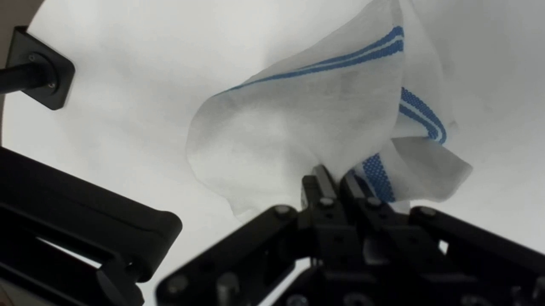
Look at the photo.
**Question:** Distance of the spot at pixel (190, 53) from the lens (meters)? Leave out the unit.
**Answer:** 0.385

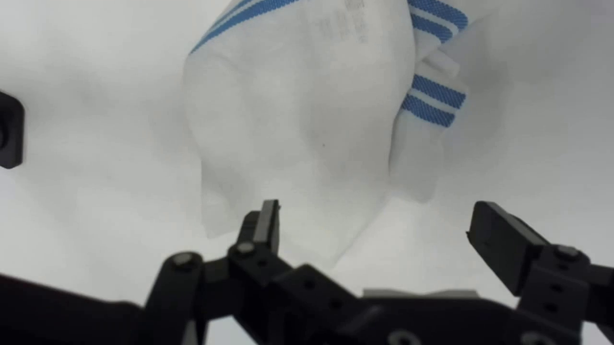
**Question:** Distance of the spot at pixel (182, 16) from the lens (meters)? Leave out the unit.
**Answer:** 0.285

